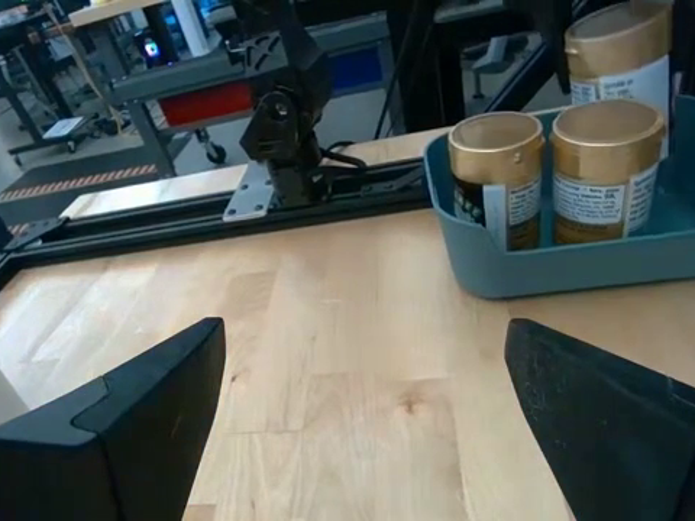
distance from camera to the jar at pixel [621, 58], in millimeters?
293

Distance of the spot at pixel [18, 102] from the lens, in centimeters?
358.3

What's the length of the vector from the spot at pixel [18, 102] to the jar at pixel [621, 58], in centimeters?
446.9

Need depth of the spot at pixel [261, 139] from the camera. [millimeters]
427

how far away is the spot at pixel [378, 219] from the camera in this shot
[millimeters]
474

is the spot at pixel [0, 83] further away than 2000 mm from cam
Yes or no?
Yes.

